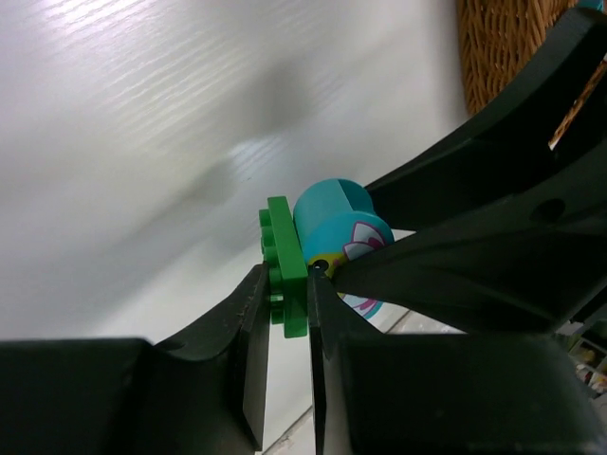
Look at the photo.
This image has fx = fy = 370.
1. the depth at pixel x=548, y=262?
12.4 cm
2. Order pixel x=229, y=76 and pixel x=44, y=118 by distance to the camera: which is closest?
Pixel x=44, y=118
3. Tell me the distance between the camera and pixel x=393, y=132.
28.4 cm
